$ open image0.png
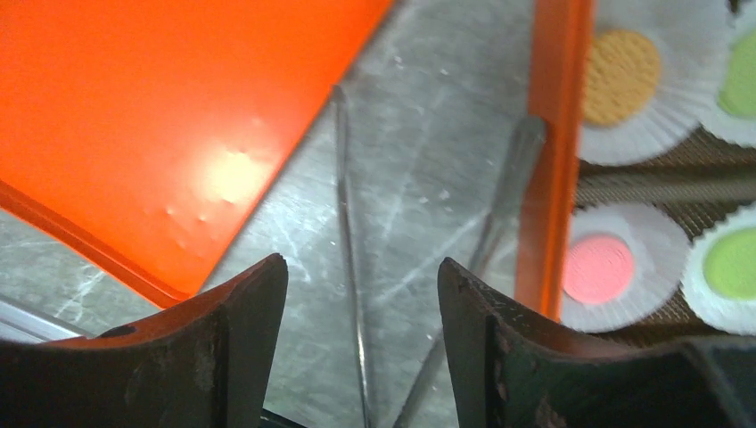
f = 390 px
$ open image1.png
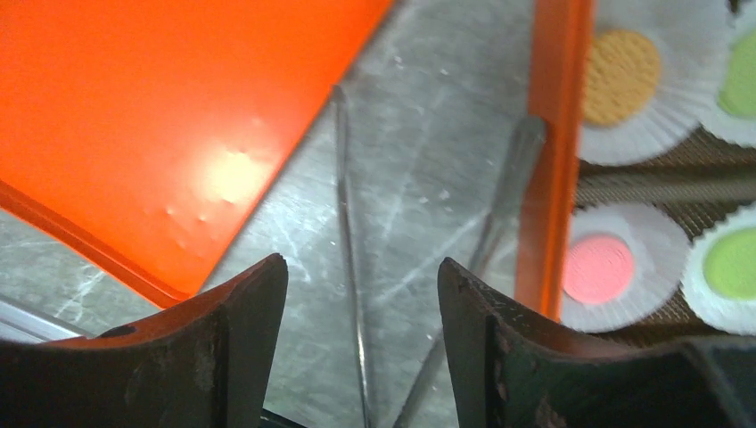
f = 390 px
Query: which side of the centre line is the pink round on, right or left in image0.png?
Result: right
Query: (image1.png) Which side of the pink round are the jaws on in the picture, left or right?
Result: left
